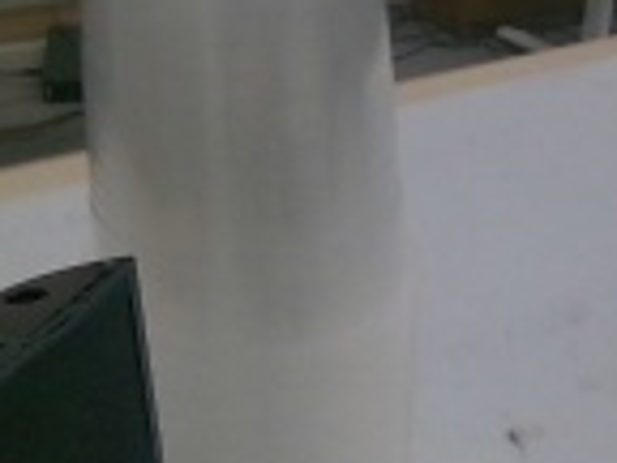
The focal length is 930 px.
Depth of point column 23, row 36 from the viewer? 2594 mm
Estimate depth: point column 130, row 173. 177 mm
Checking: how far is point column 520, row 255 from point column 297, row 173? 239 mm
what is distance of point column 319, row 66 to the camera 166 mm
Of point column 520, row 255 and point column 297, row 173, which one is farther from the camera? Point column 520, row 255
Could you work out the distance between point column 362, row 250 and point column 130, row 173? 45 mm
Say which is nearer to the lens: point column 362, row 250 or point column 396, row 92. Point column 362, row 250
